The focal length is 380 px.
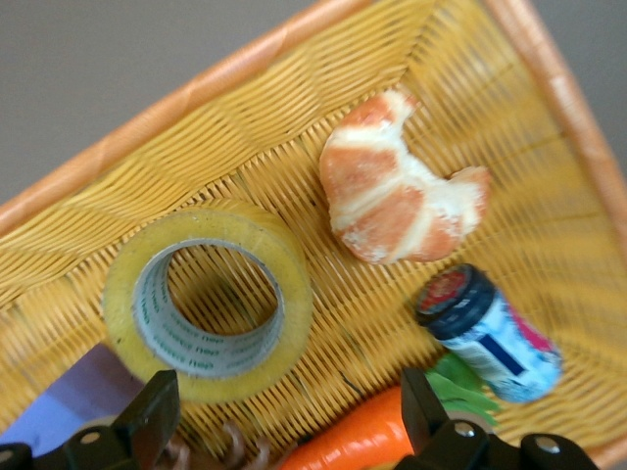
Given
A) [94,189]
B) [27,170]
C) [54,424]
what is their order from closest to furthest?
[94,189] < [54,424] < [27,170]

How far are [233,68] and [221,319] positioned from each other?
0.534 feet

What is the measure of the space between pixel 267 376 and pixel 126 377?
10.4 cm

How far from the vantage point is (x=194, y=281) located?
0.25m

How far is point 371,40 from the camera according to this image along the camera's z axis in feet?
0.60

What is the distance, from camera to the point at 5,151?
0.23 metres

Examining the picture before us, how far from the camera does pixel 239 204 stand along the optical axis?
0.22 metres

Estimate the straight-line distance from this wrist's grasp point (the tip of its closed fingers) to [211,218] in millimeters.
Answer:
85

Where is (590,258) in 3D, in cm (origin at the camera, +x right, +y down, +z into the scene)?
(15.4, 1.2, 21.0)

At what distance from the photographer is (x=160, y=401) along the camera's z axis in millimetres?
132

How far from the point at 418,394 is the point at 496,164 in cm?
14.8

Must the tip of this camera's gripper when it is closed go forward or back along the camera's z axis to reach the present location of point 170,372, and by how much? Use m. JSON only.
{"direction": "back", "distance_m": 0.020}

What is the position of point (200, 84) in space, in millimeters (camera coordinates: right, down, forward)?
(-49, -65, 162)

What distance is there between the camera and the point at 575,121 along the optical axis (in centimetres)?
17.4

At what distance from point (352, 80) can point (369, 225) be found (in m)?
0.08

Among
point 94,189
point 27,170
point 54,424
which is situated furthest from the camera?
point 27,170

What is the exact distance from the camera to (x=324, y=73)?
0.19 meters

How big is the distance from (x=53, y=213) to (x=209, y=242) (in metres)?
0.07

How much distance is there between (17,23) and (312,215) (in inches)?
8.06

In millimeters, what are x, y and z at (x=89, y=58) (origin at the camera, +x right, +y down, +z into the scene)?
(-134, -106, 223)

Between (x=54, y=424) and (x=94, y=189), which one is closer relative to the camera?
(x=94, y=189)

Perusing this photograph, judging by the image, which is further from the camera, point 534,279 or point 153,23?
point 534,279

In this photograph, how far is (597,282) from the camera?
21.6cm

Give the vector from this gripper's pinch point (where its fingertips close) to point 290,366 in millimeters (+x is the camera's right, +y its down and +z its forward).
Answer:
(-3, 13, 47)

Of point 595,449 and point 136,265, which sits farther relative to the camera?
point 595,449

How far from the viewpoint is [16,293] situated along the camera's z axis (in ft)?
0.77

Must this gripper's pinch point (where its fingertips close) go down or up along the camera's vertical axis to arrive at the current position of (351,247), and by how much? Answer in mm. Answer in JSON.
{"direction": "up", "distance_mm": 54}
